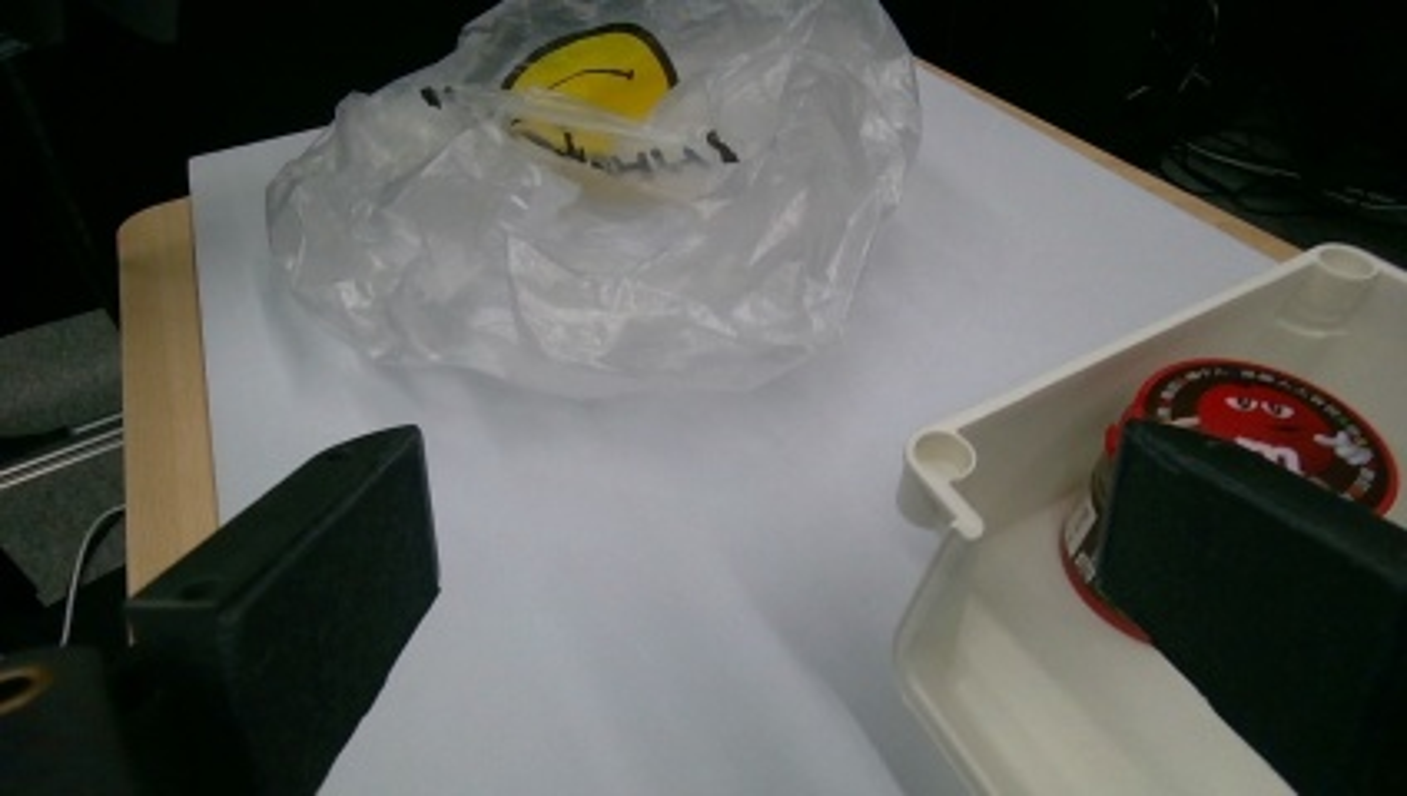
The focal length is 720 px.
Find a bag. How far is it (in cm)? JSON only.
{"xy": [489, 243], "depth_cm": 31.0}
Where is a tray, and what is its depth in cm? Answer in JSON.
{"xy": [1056, 708], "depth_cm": 22.9}
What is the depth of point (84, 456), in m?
1.197
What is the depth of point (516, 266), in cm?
29.0
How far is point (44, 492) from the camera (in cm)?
116.6
